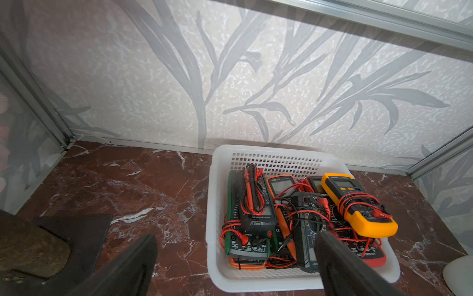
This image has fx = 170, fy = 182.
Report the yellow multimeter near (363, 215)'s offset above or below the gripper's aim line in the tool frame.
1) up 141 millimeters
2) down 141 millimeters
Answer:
2
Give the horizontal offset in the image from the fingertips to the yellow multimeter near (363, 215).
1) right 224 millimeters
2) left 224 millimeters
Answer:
1
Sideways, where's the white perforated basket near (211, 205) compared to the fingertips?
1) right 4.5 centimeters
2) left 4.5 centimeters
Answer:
2
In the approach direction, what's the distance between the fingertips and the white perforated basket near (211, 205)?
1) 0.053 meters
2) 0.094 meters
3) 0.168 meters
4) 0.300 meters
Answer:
3
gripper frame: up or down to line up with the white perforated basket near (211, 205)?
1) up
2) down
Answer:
2
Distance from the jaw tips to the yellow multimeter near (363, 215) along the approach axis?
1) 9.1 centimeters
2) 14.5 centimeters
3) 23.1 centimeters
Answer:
2
